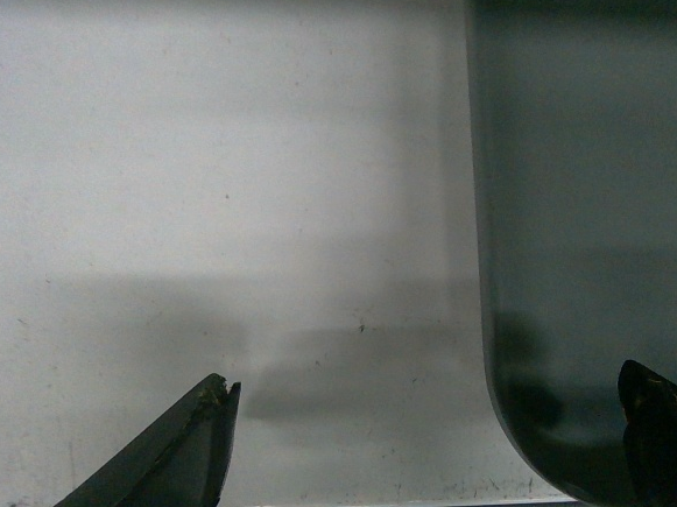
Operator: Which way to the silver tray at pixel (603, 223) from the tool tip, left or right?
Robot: right
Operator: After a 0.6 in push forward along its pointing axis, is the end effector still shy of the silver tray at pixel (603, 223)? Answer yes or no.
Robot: yes
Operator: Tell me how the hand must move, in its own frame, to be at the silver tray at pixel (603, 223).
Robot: 1.9 in right, 0.9 in up, 1.4 in forward
